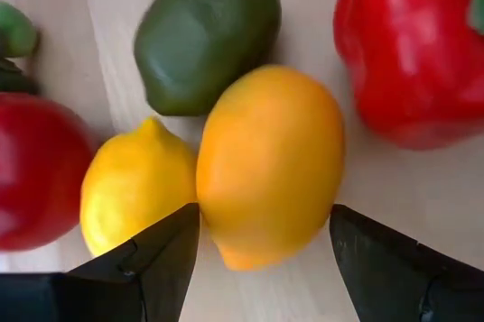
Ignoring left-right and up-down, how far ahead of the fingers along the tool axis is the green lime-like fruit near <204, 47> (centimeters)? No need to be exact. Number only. 3
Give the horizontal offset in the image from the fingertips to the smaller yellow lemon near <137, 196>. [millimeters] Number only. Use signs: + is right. -48
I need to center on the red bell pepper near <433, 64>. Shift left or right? right
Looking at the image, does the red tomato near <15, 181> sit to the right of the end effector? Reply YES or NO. NO
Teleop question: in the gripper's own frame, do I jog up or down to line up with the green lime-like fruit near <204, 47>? up
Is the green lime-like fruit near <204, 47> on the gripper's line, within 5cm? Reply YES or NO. NO
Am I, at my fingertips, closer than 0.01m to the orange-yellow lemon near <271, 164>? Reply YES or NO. NO
